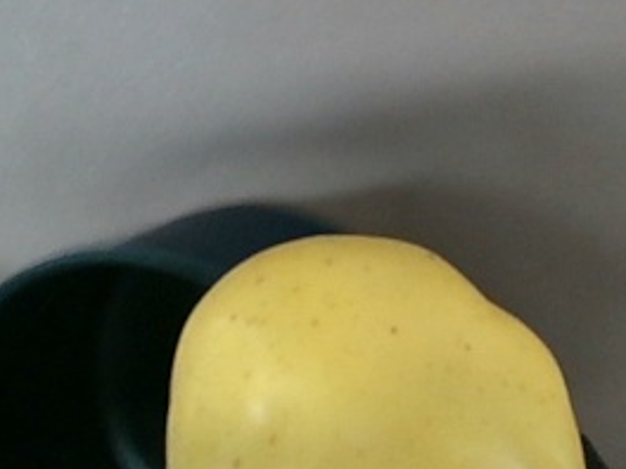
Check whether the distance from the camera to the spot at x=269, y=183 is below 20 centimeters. no
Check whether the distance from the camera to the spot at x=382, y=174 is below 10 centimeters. no
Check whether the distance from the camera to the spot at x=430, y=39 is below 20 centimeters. no
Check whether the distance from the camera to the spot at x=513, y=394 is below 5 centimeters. no
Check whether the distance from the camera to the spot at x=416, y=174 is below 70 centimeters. yes
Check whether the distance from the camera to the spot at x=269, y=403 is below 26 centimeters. yes
